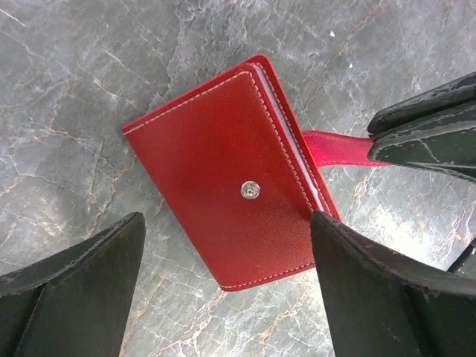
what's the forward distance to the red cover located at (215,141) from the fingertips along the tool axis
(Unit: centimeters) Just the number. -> 2.5
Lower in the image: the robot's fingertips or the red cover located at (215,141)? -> The robot's fingertips.
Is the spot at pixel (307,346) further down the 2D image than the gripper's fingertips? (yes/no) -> Yes.
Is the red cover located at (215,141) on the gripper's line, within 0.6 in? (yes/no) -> No.
